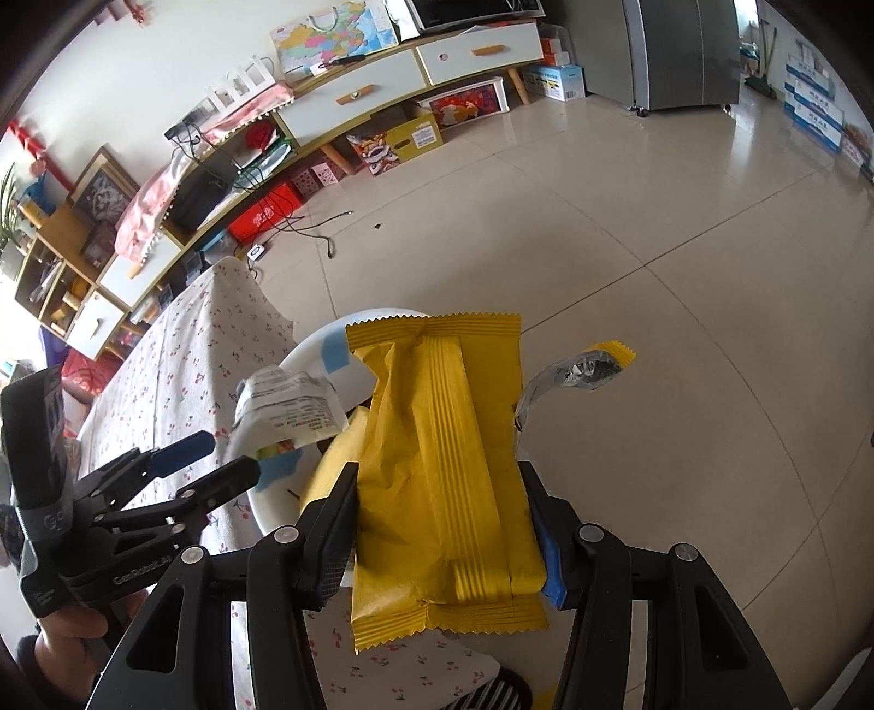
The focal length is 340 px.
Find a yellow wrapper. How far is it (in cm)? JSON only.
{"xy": [447, 550], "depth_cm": 7.9}
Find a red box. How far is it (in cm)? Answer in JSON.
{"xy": [277, 205], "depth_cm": 100.1}
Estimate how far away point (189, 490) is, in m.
0.129
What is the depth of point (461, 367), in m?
0.117
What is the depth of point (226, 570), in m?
0.063
